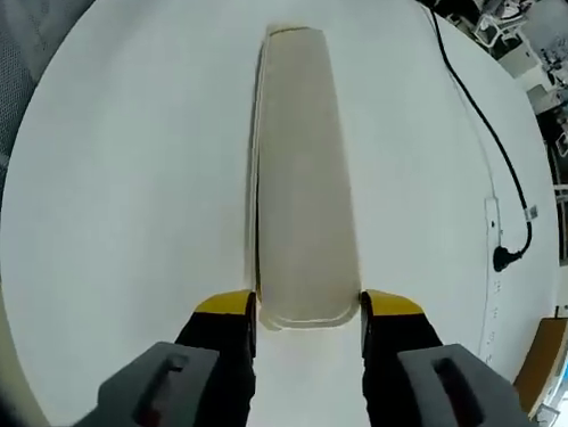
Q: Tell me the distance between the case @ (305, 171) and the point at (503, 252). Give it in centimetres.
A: 31.5
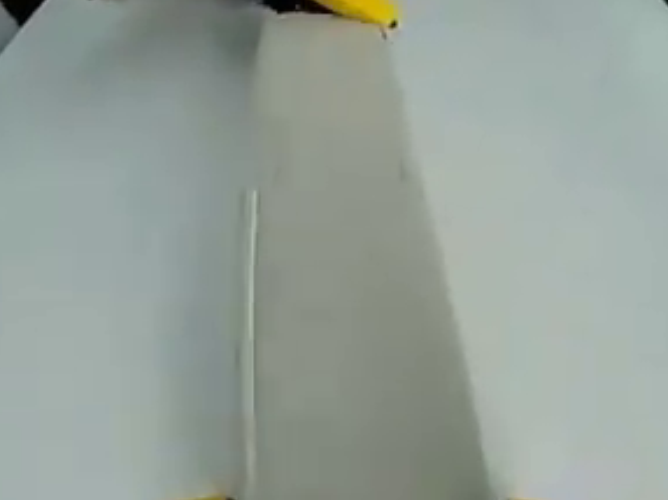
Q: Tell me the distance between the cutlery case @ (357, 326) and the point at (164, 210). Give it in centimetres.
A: 11.1
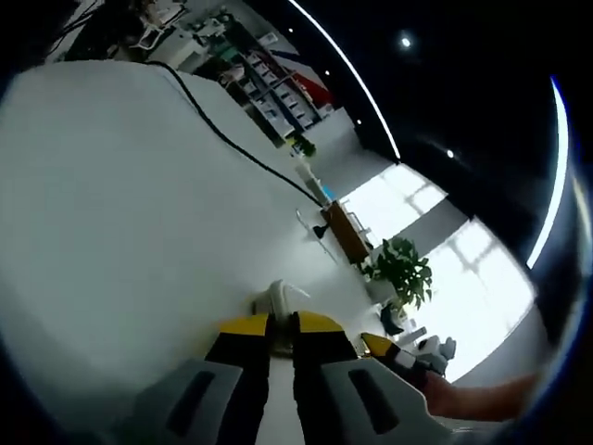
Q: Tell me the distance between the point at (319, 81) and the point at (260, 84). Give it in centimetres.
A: 164.5
